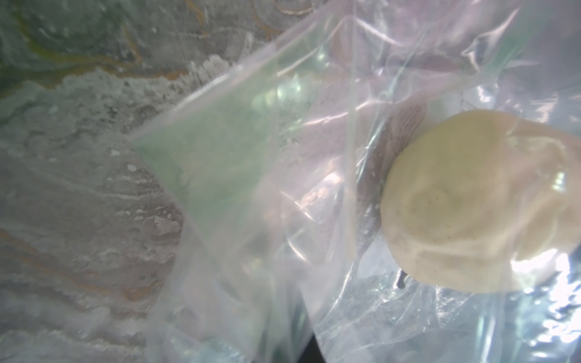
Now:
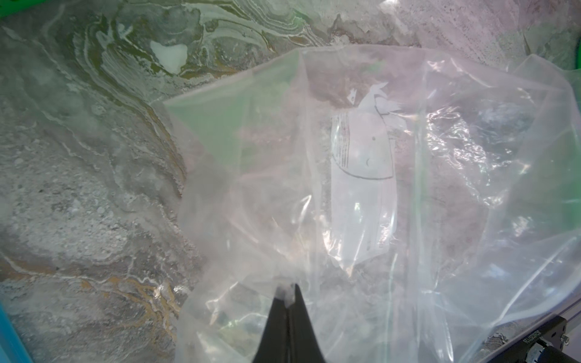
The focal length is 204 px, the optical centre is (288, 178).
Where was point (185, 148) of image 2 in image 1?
[53, 239]
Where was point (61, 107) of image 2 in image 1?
out of view
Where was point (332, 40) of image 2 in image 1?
out of view
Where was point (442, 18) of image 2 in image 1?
out of view
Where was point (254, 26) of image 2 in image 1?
out of view
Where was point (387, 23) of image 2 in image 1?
out of view
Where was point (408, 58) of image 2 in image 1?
out of view
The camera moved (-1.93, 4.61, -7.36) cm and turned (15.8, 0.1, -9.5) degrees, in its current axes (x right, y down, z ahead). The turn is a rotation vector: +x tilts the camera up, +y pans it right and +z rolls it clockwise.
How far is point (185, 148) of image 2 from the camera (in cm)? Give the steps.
Match in image 1: (53, 239)
Lens distortion: small
Without the rotation = (53, 239) rotated by (-15.8, -0.1, 9.5) degrees = (16, 261)
Shift in x = 16 − 185 = -169 px
Pixels from centre = 16 − 288 = -272 px
Depth = (focal length × move right − pixels from centre × move ahead) ÷ shift = (204 × (-1.93) − (-272) × (-7.36)) ÷ (-169) = (-393.72 − 2001.92) ÷ (-169) = -2395.64 ÷ (-169) = 14.2 cm
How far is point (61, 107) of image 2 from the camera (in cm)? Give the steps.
Match in image 1: out of view, so can't triangulate
Depth ≈ 11.8 cm
